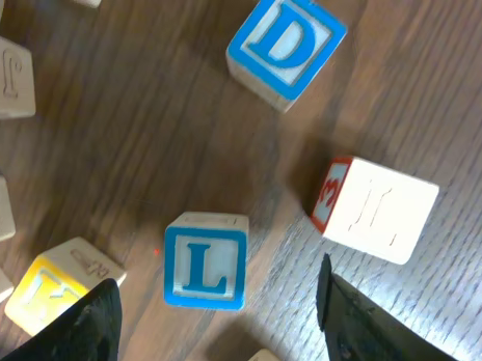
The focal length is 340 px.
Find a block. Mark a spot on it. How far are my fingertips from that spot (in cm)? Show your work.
Where the fingertips would meet: at (215, 308), depth: about 9.5 cm
Block: at (289, 35), depth: about 11.3 cm
Forward = object depth - fingertip depth = 11.3 - 9.5 = 1.8 cm
Right of the fingertips: about 2.5 cm
Down from the fingertips: about -8.5 cm
Total distance = sqrt(forward^2 + right^2 + down^2) = sqrt(1.8^2 + 2.5^2 + (-8.5)^2) = 9.0 cm
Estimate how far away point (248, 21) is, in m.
0.115
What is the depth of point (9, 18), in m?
0.157
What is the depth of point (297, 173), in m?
0.147
